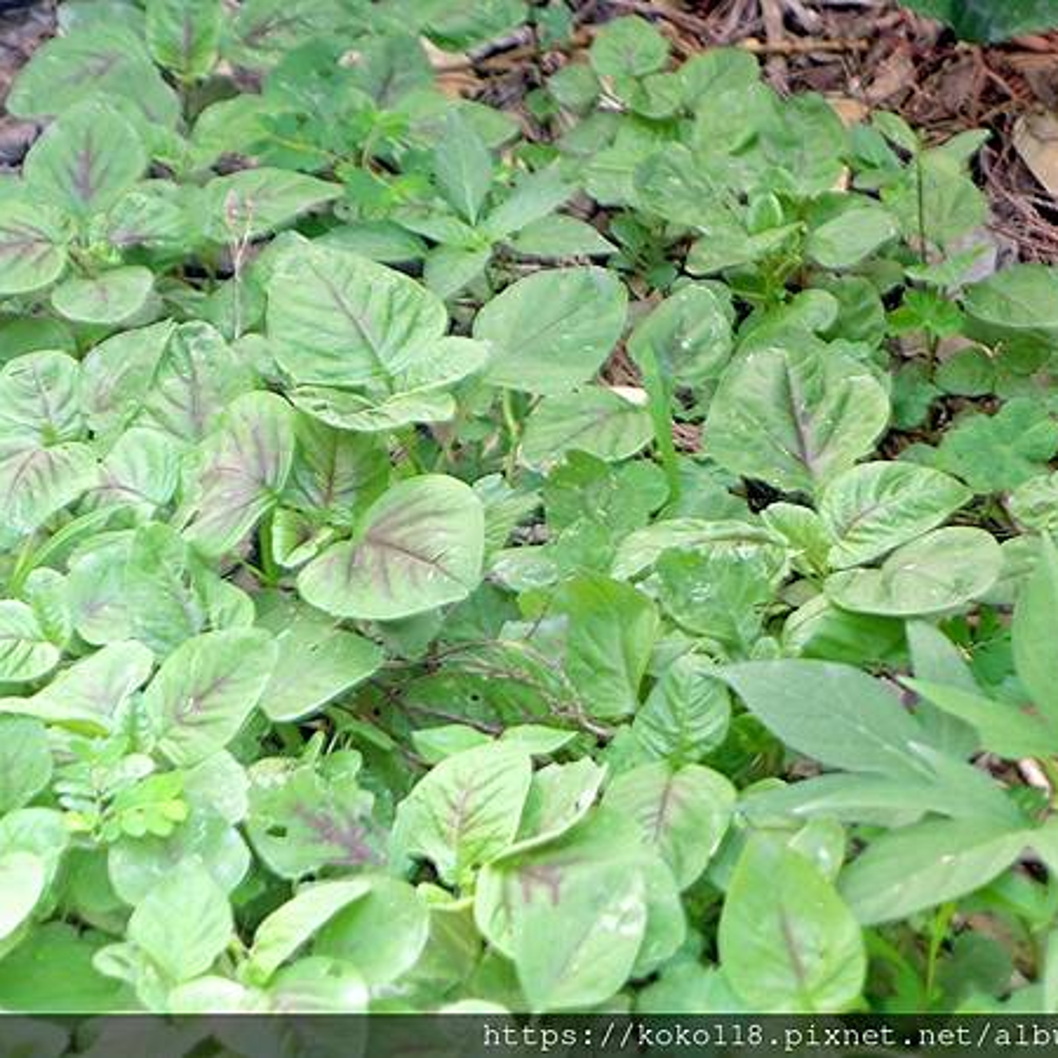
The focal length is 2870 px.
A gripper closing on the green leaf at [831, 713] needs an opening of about 0.027 m.
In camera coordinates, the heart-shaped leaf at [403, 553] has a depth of 0.887 m.
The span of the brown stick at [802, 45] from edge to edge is 0.005 m.
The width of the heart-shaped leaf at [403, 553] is 0.037 m.
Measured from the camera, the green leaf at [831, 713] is 0.811 m away.
